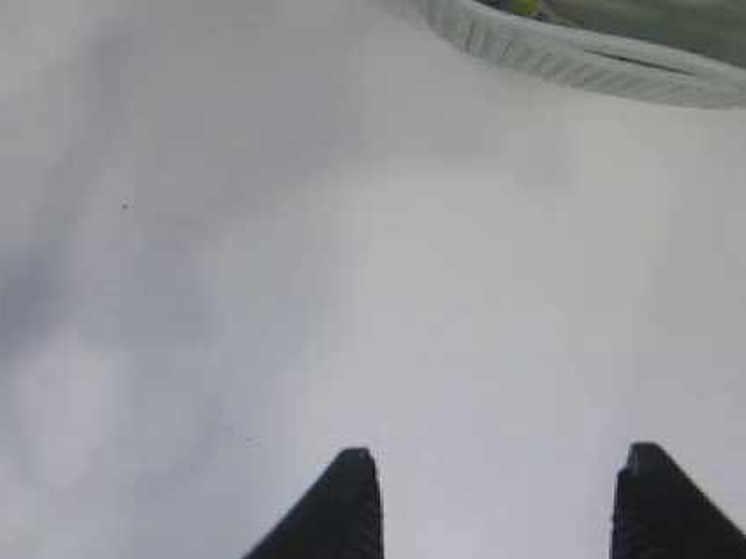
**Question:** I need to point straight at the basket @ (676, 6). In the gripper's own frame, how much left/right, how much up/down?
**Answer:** Right by 2.8 in / up by 1.5 in.

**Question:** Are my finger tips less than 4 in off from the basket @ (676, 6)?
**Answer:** No.

